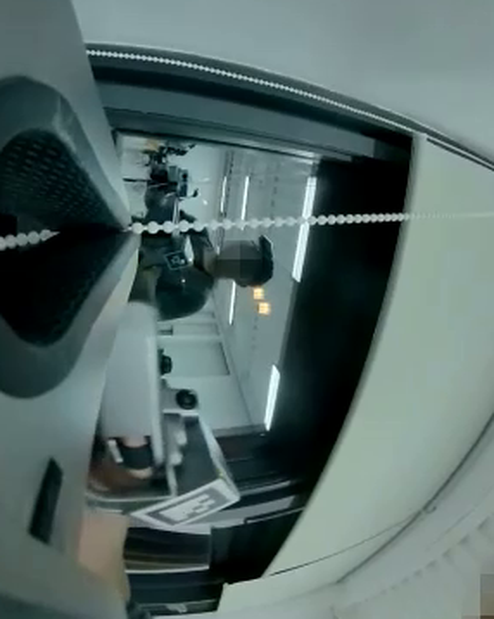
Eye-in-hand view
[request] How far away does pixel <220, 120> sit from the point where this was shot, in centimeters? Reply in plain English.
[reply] The scene depth at pixel <220, 120> is 25.8 cm.
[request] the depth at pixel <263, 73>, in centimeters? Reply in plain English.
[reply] In camera coordinates, pixel <263, 73> has a depth of 20.7 cm.
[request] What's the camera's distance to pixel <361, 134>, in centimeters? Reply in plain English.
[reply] Pixel <361, 134> lies at roughly 29.6 cm from the camera.
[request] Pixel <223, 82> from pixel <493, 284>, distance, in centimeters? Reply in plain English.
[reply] The distance of pixel <223, 82> from pixel <493, 284> is about 65.6 cm.
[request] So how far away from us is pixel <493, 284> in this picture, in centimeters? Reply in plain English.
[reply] From the viewpoint of this photo, pixel <493, 284> is 44.8 cm away.
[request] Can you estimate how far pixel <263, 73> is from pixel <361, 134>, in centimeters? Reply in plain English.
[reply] As the crow flies, pixel <361, 134> to pixel <263, 73> is 17.8 cm.
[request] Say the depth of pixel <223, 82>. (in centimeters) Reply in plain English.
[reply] Seen from the camera, pixel <223, 82> lies at a depth of 21.7 cm.
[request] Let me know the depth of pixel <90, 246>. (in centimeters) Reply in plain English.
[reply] From the look of it, pixel <90, 246> is 9.0 cm from the camera.
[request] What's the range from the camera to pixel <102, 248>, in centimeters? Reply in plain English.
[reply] From the look of it, pixel <102, 248> is 8.9 cm from the camera.
